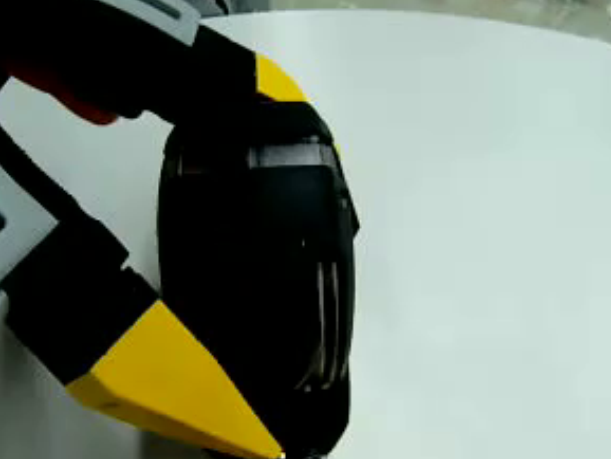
<question>Which of the point at (47, 98) and the case located at (254, 276) is at the greater distance from the camera?</question>
<answer>the point at (47, 98)</answer>
<question>How far off is the point at (140, 233) from whoever took this picture?</question>
<answer>7.6 inches</answer>
<question>Give me the range from the camera to the point at (144, 295).</question>
<answer>3.2 inches</answer>
<question>How far off is the case located at (254, 276) from the point at (140, 233)?</question>
<answer>4.5 inches</answer>
